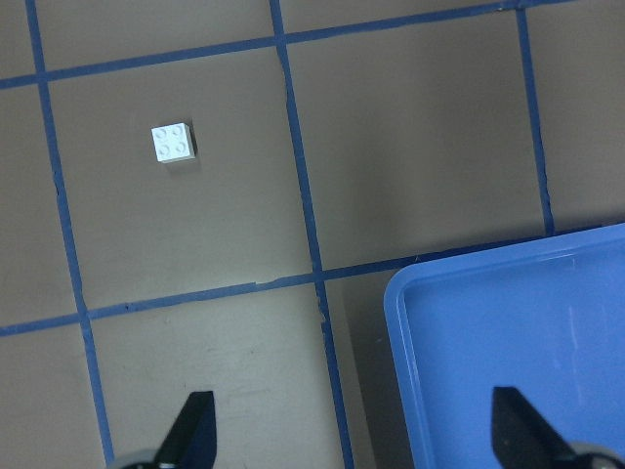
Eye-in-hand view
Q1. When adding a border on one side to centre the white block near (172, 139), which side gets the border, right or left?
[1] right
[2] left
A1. 2

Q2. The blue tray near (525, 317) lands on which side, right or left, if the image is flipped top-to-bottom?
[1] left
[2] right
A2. 2

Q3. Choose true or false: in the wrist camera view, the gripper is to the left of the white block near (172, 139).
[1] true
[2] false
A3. 2

